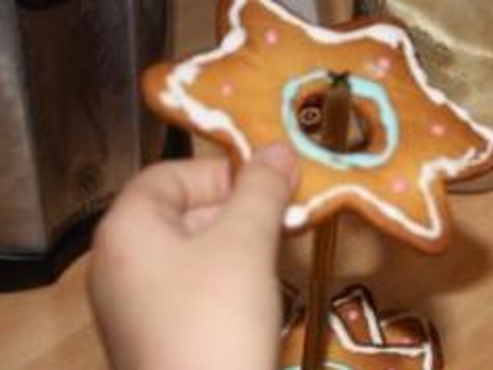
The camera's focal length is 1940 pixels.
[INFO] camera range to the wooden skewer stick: 57.4 centimetres
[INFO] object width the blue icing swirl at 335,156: 3.3 centimetres
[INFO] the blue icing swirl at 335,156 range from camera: 53.5 centimetres
